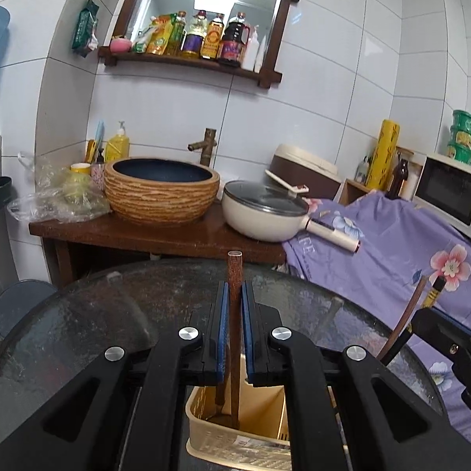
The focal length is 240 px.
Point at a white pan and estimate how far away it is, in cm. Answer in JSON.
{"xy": [264, 213], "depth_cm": 66.9}
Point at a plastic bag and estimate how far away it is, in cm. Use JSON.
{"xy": [68, 197], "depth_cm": 59.5}
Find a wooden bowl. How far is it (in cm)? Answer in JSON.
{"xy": [146, 190], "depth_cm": 59.0}
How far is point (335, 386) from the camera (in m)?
0.064
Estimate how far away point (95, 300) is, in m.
0.378
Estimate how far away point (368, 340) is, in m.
0.414
